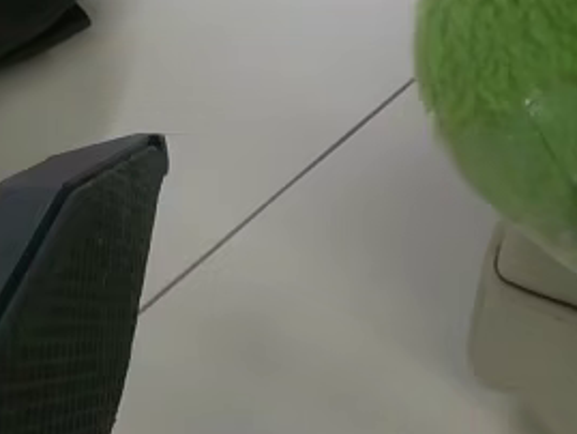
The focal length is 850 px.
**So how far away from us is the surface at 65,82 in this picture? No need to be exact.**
Around 13 in.

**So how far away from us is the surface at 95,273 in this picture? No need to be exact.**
Around 3 in.

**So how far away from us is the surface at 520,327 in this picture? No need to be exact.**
Around 7 in.

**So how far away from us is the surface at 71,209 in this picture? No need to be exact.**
Around 3 in.

